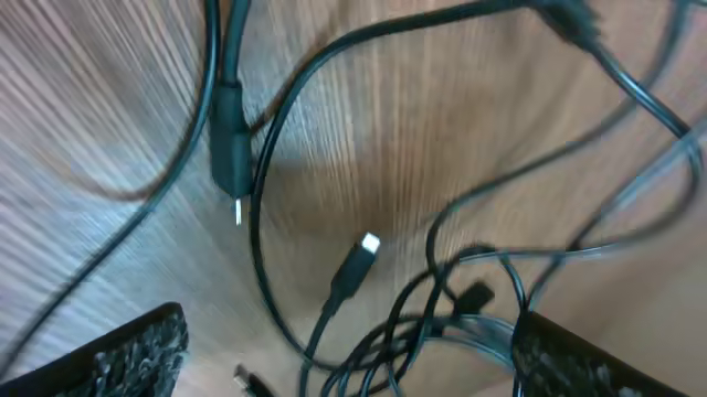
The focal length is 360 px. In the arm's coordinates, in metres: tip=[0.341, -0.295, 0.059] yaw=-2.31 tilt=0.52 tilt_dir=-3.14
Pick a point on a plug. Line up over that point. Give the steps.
Plug: at (229, 143)
Spot straight below the gripper: (288, 163)
Offset right in the picture ~ -0.018 m
Offset up in the picture ~ 0.020 m
Picture right, in the arm's axes = (cos(yaw), sin(yaw)) = (cos(-2.31), sin(-2.31)) = (-0.674, -0.739)
Picture up, in the arm's axes = (-sin(yaw), cos(yaw)) = (0.739, -0.674)
Move = offset right * picture right + offset up * picture up = -0.018 * (-0.674, -0.739) + 0.020 * (0.739, -0.674) = (0.027, 0.000) m
Goal = tip + move = (0.341, -0.295) + (0.027, 0.000) = (0.368, -0.295) m
Length of the move = sqrt(0.027**2 + 0.000**2) = 0.027 m
Lined up before moving (within 0.02 m)? 0.027 >= 0.02, so no
